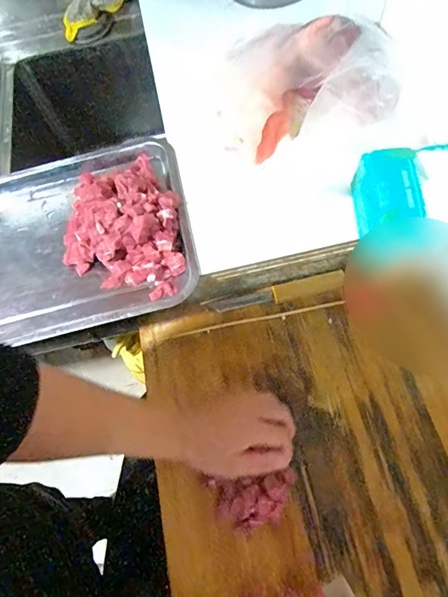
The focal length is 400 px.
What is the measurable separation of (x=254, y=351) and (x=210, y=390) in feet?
0.242

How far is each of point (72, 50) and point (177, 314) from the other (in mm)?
537

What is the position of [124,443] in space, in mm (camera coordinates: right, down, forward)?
(-91, 133, 368)

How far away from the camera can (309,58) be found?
485 mm

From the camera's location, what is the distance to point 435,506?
0.424 metres

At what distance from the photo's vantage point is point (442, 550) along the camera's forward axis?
40.6cm

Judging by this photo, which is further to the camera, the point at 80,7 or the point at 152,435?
the point at 80,7

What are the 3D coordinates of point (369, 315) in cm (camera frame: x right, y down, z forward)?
(18.1, 2.1, 49.5)

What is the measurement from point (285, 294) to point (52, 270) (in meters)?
0.296

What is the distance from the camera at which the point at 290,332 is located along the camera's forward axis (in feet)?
1.656

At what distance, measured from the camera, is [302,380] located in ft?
1.579

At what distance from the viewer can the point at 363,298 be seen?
1.627 ft

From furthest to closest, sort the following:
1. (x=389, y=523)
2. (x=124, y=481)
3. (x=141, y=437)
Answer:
1. (x=124, y=481)
2. (x=389, y=523)
3. (x=141, y=437)

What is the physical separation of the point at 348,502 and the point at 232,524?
0.411ft

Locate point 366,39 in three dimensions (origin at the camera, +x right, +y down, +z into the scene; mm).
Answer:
(165, -299, 462)

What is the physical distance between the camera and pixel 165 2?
0.680 meters

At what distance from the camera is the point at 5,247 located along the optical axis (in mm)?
535

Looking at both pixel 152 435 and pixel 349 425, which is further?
pixel 349 425

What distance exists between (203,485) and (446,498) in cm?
25.9

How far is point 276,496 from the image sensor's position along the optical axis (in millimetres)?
420

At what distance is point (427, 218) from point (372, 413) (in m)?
0.224

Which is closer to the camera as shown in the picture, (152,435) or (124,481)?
(152,435)

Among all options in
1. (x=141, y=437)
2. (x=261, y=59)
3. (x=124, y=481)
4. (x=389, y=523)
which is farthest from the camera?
(x=124, y=481)
